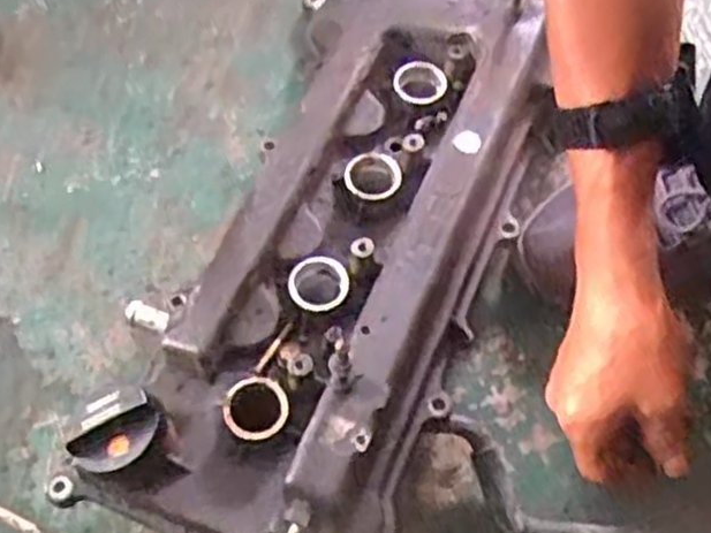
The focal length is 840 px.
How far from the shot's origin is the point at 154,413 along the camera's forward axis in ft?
1.488

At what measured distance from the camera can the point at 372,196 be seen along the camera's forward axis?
55.1 cm

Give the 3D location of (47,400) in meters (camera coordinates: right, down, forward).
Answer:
(-0.207, 0.090, 0.560)

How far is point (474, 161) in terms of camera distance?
0.534 metres

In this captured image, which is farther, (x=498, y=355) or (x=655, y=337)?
(x=498, y=355)

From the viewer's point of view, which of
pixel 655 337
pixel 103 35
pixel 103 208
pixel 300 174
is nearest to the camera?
pixel 655 337

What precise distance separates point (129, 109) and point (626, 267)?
16.07 inches

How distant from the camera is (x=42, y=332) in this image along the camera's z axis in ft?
1.891

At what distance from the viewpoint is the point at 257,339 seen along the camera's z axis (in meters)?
0.503

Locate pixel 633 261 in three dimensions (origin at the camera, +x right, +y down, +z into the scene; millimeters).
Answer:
(140, -2, 429)

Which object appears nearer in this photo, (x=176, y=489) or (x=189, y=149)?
(x=176, y=489)

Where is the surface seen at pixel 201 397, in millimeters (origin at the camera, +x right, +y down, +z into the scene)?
(-92, 78, 497)

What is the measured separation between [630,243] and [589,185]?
1.41 inches

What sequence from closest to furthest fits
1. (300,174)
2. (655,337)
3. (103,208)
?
(655,337) → (300,174) → (103,208)

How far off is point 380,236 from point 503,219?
91mm

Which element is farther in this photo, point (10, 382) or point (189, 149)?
point (189, 149)

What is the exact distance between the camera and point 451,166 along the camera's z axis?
53.3 cm

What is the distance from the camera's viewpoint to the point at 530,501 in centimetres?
54.8

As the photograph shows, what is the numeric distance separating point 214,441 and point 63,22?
0.394 meters

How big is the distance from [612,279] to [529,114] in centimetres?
21.1

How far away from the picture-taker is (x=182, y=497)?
0.470 metres

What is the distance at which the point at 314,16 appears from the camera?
2.256 ft

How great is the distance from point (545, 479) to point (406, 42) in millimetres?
315
